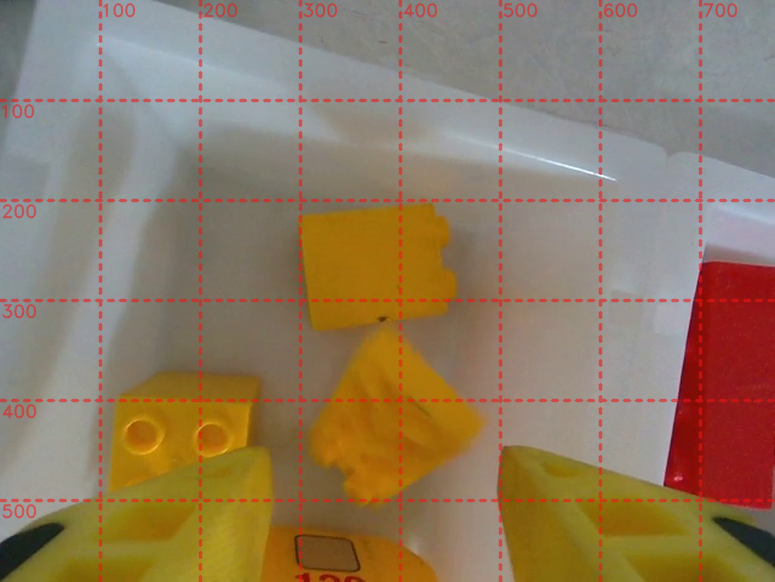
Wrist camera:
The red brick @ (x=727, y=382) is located 96 mm from the end effector's fingertips.
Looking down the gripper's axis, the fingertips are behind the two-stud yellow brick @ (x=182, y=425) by 23 mm.
